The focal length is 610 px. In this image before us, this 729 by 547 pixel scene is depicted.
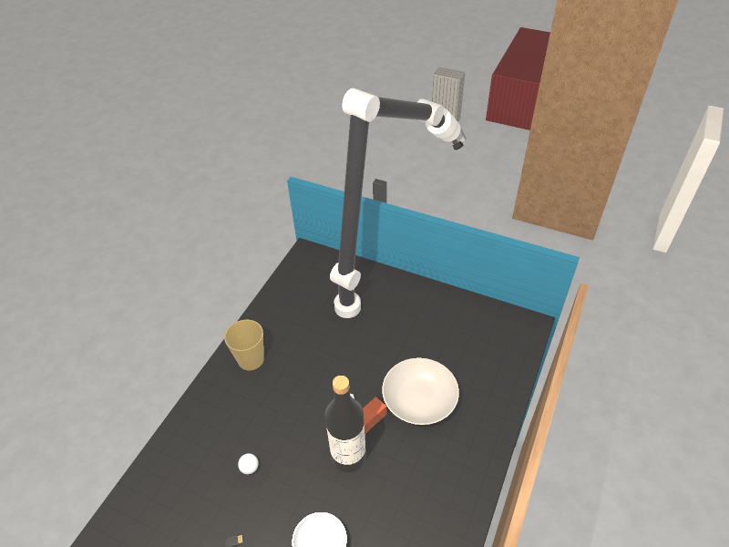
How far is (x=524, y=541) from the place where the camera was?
1897 millimetres

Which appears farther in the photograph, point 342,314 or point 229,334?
point 342,314

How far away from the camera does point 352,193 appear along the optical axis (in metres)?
1.341

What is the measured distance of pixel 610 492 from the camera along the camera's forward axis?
1991 millimetres

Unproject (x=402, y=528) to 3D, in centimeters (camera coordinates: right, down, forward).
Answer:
(7.6, 51.4, 122.2)

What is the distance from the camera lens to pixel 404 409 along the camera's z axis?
4.577ft

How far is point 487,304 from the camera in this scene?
160.1 cm

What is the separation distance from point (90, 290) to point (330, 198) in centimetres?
154.2

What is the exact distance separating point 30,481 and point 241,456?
121.5 centimetres

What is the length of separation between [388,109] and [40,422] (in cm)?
179.0

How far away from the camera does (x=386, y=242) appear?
1.640 meters

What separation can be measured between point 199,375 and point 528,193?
1.801 meters

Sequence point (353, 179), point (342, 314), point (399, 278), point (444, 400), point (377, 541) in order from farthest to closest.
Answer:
point (399, 278)
point (342, 314)
point (444, 400)
point (353, 179)
point (377, 541)

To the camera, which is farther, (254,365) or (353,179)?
(254,365)

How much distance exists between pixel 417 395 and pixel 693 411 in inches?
51.90

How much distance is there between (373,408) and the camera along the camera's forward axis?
1.362m

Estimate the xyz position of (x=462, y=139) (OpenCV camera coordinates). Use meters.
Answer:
(0.278, -0.381, 1.719)

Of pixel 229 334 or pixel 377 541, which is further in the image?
pixel 229 334

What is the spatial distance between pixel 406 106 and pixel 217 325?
145.5 cm

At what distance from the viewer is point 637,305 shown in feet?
8.223

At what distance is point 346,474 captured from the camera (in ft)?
4.268

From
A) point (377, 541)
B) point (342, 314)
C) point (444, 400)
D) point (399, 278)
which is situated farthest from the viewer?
point (399, 278)

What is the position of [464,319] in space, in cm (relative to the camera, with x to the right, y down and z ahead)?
(25.9, 11.9, 157.1)
